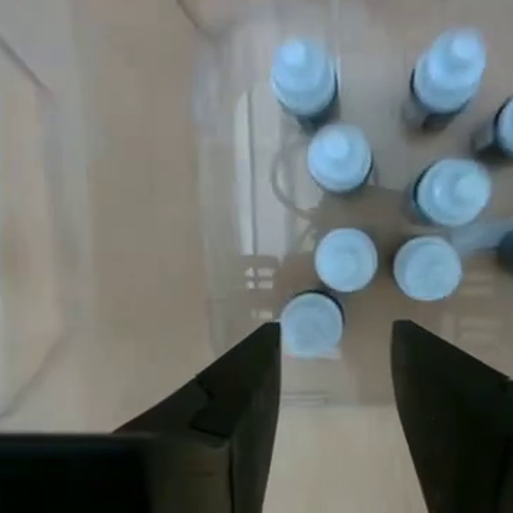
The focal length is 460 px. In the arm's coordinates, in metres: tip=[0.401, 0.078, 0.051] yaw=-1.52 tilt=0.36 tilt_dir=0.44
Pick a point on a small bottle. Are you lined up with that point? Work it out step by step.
Small bottle: at (445, 80)
Spot straight below the gripper: (342, 338)
Gap right in the image ≈ 0.025 m
Gap up in the image ≈ 0.065 m
Image right, in the arm's axes = (cos(yaw), sin(yaw)) = (cos(-1.52), sin(-1.52)) = (0.051, -0.999)
Image up, in the arm's axes = (-sin(yaw), cos(yaw)) = (0.999, 0.051)
Move = gap right × image right + gap up × image up = 0.025 × (0.051, -0.999) + 0.065 × (0.999, 0.051) = (0.066, -0.022) m
New position = tip + move = (0.401, 0.078) + (0.066, -0.022) = (0.467, 0.056) m
Distance to move = √(0.066² + (-0.022)²) = 0.070 m
Lined up (within 0.02 m)? 0.070 ≥ 0.02, so no
